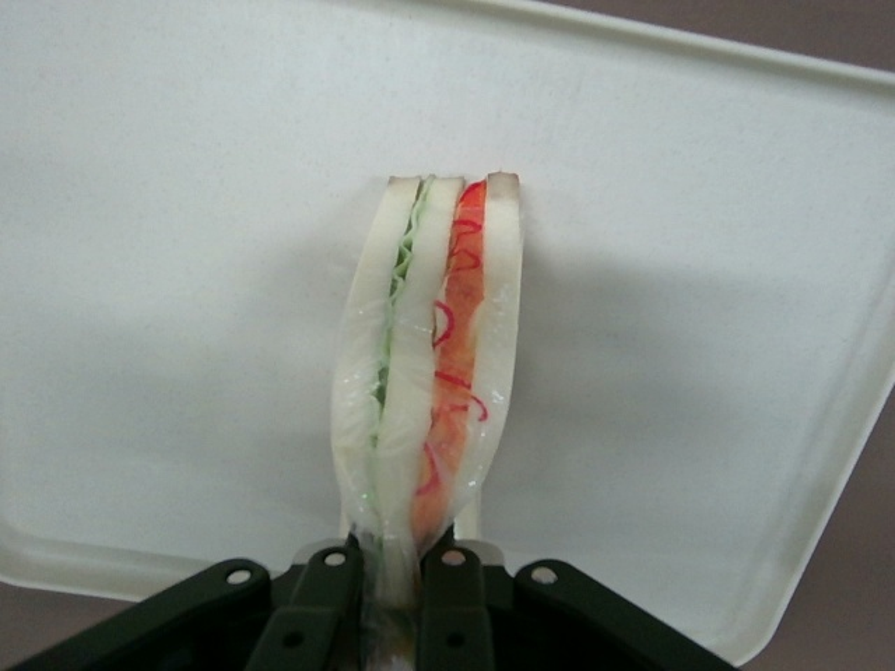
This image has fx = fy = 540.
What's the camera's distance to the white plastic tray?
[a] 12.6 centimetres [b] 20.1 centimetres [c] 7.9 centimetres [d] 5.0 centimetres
[b]
